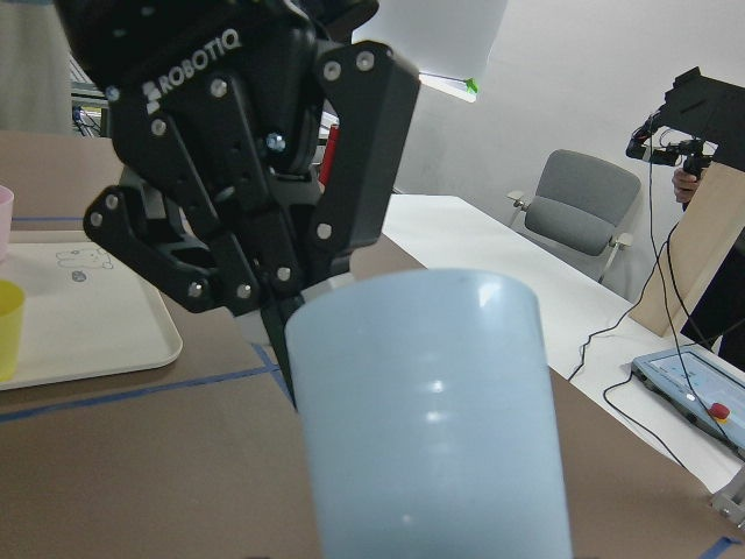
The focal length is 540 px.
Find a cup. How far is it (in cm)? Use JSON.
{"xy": [423, 383], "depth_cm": 13.3}
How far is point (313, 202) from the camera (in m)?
0.195
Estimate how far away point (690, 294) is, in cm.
121.6
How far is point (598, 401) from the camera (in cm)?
94.9
